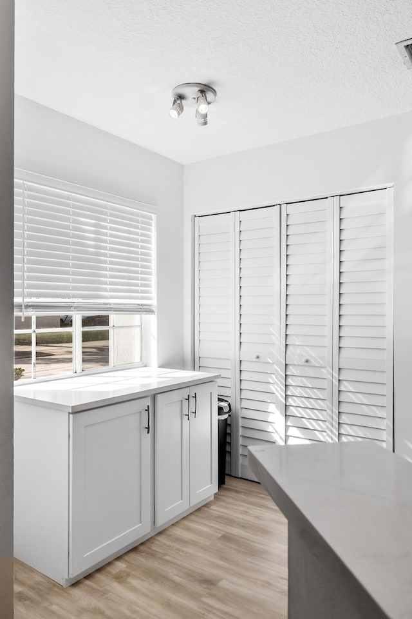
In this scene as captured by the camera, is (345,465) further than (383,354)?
No

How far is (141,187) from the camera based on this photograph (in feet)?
11.1

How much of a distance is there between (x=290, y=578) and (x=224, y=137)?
9.29ft

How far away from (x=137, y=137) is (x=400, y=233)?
1926 mm

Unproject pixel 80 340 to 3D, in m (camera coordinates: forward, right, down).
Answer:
(3.04, -0.87, 0.21)

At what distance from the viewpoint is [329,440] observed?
10.1 feet

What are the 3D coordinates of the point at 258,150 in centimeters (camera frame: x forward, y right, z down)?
(342, 41, -123)

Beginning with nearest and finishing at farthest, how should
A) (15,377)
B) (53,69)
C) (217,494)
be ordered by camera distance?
1. (53,69)
2. (15,377)
3. (217,494)

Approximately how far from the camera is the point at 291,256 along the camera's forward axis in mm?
3256

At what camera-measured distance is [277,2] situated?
1.76 metres

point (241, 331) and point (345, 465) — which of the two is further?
point (241, 331)

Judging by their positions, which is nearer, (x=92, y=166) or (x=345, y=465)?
(x=345, y=465)

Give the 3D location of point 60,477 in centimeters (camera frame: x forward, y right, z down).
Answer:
(218, -72, 83)

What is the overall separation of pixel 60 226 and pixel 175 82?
1.09 meters

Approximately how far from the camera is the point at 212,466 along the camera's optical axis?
314 cm

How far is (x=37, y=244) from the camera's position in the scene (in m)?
2.63

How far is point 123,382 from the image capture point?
110 inches

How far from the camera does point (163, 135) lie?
314 cm

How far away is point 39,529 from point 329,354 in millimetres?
2053

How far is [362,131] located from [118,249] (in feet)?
6.10

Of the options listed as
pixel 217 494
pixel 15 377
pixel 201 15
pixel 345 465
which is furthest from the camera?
pixel 217 494

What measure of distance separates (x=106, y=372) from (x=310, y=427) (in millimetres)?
1525

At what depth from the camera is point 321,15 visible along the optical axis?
1.83m
